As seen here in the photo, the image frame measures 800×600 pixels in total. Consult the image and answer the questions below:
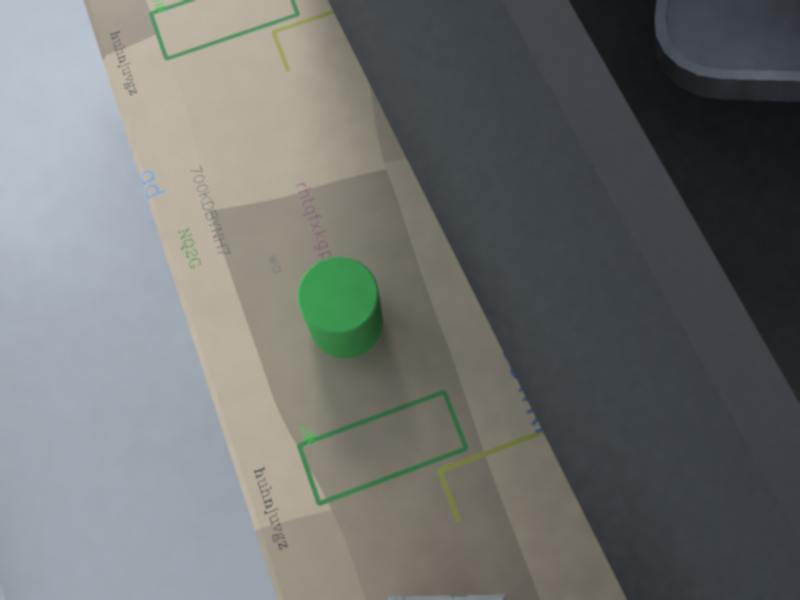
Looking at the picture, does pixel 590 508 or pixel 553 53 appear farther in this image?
pixel 590 508

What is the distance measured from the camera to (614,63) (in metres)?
0.375

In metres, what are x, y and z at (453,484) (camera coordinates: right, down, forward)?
(0.017, 0.058, 0.339)

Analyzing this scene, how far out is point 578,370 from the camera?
0.260 m

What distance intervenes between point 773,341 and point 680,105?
0.284 feet

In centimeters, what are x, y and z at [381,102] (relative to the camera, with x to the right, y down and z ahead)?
(-0.6, -6.8, 37.1)

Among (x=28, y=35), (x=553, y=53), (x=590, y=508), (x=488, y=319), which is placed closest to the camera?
(x=553, y=53)

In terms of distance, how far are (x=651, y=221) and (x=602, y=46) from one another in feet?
0.693

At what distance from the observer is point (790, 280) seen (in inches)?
13.84

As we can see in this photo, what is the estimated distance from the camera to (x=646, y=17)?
1.246ft

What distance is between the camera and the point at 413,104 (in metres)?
0.317

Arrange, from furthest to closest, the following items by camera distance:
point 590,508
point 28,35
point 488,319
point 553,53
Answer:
1. point 28,35
2. point 488,319
3. point 590,508
4. point 553,53

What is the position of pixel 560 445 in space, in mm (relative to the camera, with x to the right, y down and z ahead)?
(48, 43, 324)

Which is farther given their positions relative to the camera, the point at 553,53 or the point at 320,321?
the point at 320,321

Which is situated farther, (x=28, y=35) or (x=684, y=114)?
(x=28, y=35)

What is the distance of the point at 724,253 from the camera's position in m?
0.355

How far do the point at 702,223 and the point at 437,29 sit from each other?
14.6cm

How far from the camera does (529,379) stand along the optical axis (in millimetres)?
326

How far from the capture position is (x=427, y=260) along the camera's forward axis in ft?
1.180

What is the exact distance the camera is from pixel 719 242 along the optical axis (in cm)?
35.6

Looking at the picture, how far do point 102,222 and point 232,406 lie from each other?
847mm

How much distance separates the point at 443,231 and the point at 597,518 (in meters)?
0.107

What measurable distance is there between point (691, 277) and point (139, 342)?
981 millimetres
